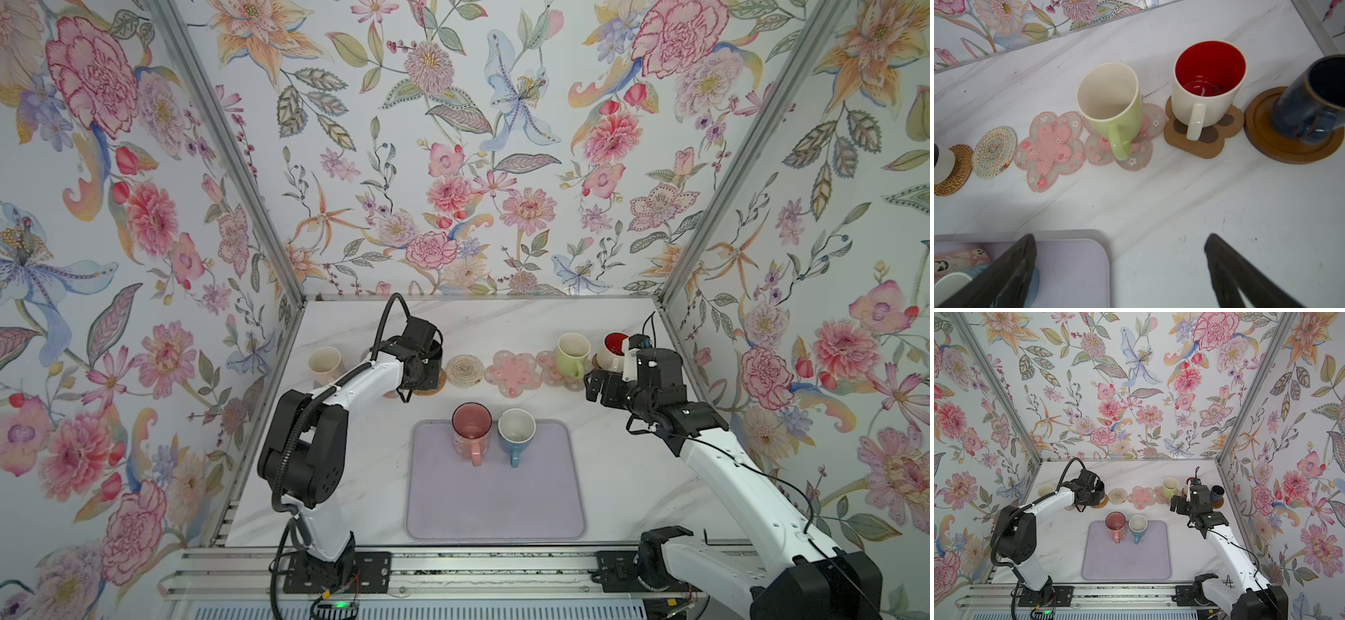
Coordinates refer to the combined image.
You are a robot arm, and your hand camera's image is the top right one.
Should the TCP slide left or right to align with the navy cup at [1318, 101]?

Right.

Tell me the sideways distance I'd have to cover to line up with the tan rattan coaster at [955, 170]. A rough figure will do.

Left 34 cm.

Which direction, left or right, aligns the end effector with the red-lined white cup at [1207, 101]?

Right.

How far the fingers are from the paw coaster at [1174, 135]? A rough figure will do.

21 cm.

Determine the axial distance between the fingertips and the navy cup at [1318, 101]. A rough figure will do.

10 cm.

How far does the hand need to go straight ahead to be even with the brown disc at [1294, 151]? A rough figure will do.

13 cm.

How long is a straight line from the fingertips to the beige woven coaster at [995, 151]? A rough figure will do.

37 cm.

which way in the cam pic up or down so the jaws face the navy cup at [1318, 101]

Up.

